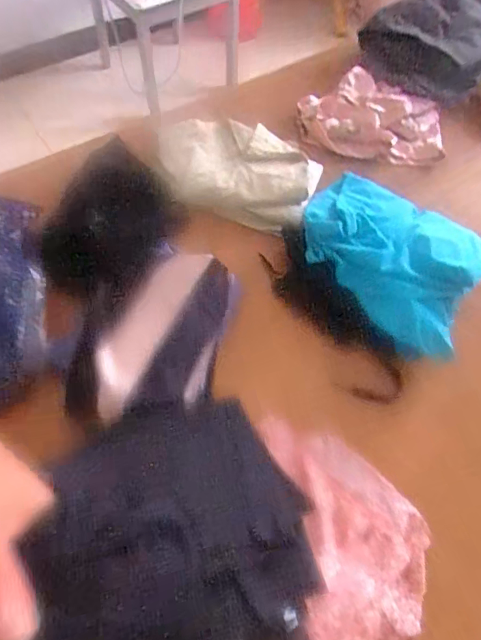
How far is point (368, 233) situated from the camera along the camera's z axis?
69.5 cm

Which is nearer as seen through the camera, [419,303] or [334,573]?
[334,573]

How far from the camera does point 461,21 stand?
0.937 metres

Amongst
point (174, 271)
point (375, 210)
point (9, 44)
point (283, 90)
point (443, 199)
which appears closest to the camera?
point (174, 271)

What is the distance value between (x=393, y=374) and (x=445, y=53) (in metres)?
0.708

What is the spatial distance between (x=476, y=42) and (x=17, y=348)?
101.9 centimetres

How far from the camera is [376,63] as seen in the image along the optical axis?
0.945m

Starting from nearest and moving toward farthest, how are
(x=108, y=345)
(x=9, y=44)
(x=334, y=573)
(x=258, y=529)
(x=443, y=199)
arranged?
1. (x=258, y=529)
2. (x=334, y=573)
3. (x=108, y=345)
4. (x=443, y=199)
5. (x=9, y=44)

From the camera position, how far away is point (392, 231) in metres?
0.711

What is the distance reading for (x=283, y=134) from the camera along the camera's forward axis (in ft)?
2.943

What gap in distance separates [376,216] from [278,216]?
6.25 inches

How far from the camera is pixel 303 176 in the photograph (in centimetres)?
78.1

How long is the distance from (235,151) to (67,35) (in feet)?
5.053

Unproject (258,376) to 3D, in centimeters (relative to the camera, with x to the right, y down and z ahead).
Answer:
(2.7, 8.6, 69.4)

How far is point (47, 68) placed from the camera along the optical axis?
1.902 meters

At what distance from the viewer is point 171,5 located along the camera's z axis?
1.464m

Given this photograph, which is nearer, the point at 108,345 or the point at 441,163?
the point at 108,345

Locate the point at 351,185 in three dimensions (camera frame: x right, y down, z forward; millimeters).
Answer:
(189, -228, 780)

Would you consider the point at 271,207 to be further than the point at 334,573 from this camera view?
Yes

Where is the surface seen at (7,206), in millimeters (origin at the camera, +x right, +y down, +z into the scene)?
(-321, -156, 632)

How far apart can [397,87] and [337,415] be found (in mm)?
691

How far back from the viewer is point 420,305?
2.129ft

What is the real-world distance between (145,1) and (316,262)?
3.900 ft
